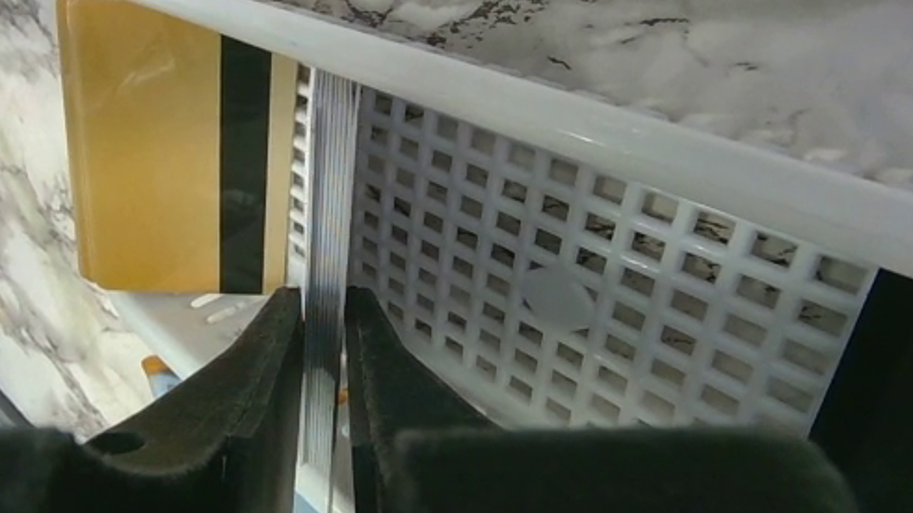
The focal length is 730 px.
Q: How far must I push the gripper forward so the fingertips line up with the thin pale upright strip located at <326, 186>?
A: 0.6 cm in the pointing direction.
Q: lateral offset of the thin pale upright strip located at <326, 186> from the gripper fingers?
A: 0.1 cm to the right, more or less.
